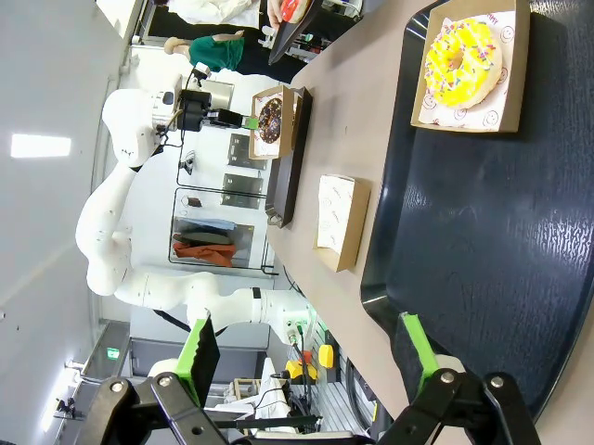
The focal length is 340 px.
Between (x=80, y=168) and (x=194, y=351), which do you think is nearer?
(x=194, y=351)

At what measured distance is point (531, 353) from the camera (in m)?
0.20

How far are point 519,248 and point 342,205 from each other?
33.2cm

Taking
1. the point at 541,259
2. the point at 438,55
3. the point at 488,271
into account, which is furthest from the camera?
the point at 438,55

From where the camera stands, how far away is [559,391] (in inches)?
6.54

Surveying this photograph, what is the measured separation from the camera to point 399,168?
0.39 m

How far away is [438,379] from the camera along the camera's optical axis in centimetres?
8.7

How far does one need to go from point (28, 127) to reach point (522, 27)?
2.89m

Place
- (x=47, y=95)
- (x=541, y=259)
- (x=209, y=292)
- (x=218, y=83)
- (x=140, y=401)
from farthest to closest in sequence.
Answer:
1. (x=218, y=83)
2. (x=47, y=95)
3. (x=209, y=292)
4. (x=541, y=259)
5. (x=140, y=401)

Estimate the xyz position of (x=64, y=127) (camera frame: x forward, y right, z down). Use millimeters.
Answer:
(2511, -2224, -963)

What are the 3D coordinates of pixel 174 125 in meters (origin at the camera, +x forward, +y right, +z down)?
(0.677, -0.278, -0.228)

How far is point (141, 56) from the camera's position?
3727 mm

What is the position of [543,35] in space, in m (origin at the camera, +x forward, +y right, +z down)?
(0.193, 0.201, -0.162)

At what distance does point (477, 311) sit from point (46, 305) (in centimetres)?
338.1

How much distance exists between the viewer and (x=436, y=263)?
12.74 inches

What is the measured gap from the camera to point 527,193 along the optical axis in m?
0.22

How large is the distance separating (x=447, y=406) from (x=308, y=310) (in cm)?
98.3

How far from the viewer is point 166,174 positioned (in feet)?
13.15

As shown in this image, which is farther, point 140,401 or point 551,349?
point 551,349

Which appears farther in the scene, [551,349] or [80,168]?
[80,168]

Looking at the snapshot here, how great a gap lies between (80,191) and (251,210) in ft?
7.14

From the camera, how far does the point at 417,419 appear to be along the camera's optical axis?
7.3 cm

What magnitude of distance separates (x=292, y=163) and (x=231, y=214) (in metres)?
3.56
